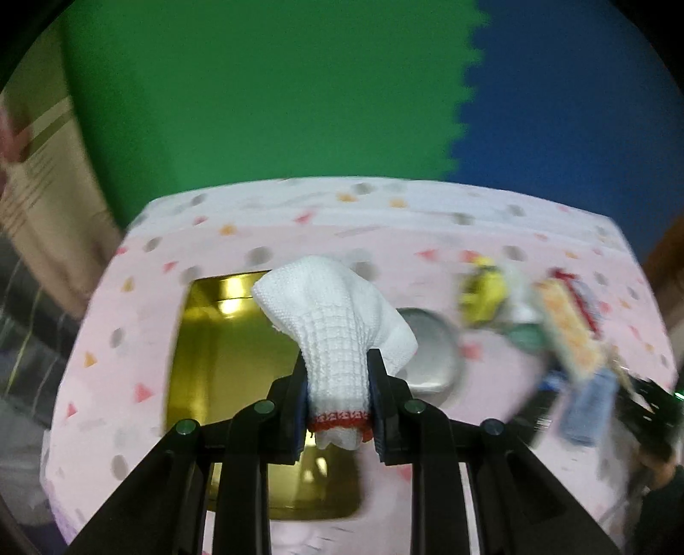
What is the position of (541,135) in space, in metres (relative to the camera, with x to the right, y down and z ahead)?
(0.386, -0.298, 0.326)

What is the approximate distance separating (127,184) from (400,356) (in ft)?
2.235

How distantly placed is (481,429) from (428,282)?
26.4 centimetres

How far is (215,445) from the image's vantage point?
0.217 feet

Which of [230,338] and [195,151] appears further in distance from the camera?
[195,151]

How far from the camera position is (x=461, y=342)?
271mm

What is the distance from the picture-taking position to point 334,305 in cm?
12.6

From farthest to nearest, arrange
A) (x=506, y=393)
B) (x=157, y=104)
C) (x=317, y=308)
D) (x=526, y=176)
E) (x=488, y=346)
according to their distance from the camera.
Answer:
(x=526, y=176), (x=157, y=104), (x=488, y=346), (x=506, y=393), (x=317, y=308)

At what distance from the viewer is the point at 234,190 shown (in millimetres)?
443

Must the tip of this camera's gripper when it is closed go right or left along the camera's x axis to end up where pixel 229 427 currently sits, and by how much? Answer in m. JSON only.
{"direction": "left", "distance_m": 0.037}

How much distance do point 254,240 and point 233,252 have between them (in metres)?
0.036

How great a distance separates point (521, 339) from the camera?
251mm

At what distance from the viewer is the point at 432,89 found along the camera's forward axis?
1.024ft

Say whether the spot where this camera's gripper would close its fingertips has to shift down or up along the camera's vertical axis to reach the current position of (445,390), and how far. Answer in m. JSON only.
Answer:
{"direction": "down", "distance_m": 0.055}

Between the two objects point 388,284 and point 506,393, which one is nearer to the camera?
point 506,393

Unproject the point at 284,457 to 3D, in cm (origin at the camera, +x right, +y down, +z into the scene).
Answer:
(-1.7, 5.0, 6.7)

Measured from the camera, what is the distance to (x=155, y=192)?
464mm

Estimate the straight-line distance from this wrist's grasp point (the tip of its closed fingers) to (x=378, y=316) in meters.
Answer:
0.030

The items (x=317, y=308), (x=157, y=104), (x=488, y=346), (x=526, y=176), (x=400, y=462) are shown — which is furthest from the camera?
(x=526, y=176)

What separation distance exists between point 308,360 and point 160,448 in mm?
72

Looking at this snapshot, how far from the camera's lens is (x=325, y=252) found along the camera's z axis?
13.69 inches

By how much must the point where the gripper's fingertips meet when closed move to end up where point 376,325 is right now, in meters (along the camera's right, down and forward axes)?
(0.018, -0.017, 0.001)

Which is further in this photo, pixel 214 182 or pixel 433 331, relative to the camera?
pixel 214 182

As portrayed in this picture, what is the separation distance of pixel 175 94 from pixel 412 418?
55.0 centimetres

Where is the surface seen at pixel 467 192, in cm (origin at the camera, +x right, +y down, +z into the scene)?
(23.4, -18.0, 42.4)

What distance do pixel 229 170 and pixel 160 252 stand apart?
0.668ft

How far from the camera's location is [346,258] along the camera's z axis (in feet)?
1.118
